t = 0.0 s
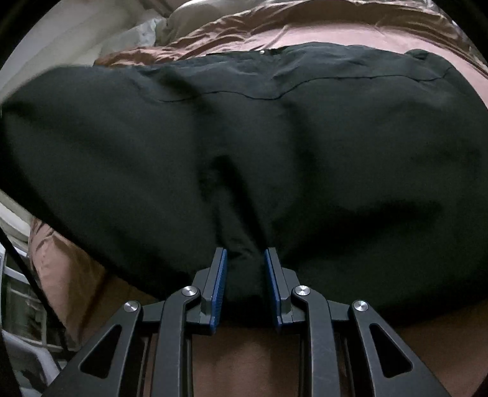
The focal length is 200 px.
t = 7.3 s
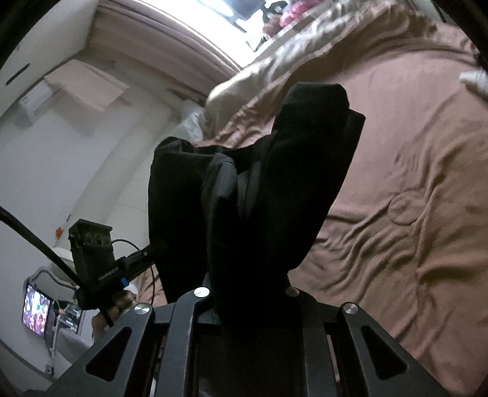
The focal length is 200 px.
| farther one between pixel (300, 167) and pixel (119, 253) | Pixel (119, 253) |
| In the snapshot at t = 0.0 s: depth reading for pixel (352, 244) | 11.6 cm |
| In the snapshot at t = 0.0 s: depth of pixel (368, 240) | 11.3 cm |
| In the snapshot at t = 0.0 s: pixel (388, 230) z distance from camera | 10.9 cm |
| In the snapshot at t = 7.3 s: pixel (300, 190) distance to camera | 8.0 cm |
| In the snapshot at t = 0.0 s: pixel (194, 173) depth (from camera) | 14.7 cm |
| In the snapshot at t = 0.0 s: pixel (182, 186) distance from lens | 14.1 cm |
